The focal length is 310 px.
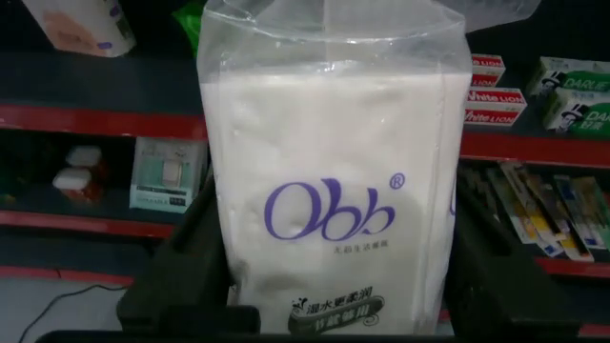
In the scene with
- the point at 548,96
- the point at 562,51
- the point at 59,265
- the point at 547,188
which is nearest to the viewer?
the point at 548,96

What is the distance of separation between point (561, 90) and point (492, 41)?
21.8 cm

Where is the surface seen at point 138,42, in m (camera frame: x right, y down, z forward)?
(-0.315, -0.261, 0.602)

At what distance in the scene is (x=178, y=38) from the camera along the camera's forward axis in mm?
609

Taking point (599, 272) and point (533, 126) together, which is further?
point (599, 272)

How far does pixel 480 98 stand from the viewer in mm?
416

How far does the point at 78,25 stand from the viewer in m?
0.52

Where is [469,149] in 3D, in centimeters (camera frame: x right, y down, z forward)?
(24.1, -3.8, 44.0)

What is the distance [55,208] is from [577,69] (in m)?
1.19

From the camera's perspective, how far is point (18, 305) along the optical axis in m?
1.17

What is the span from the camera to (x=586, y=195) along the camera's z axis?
2.697 ft

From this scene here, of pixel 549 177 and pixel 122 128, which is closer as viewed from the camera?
pixel 122 128

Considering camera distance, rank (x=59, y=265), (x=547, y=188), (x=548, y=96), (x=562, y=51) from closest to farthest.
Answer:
(x=548, y=96)
(x=562, y=51)
(x=547, y=188)
(x=59, y=265)

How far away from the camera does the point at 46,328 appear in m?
1.11

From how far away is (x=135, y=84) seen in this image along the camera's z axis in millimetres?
523

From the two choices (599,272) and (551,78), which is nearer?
(551,78)

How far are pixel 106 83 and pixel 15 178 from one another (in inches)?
23.17

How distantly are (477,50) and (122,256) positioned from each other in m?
1.26

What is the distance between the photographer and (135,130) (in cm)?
49.1

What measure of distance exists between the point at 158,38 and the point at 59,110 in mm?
231

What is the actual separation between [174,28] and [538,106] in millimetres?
661

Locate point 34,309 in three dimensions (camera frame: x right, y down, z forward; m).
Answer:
(-0.983, 0.493, 1.159)

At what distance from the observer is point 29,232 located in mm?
1215
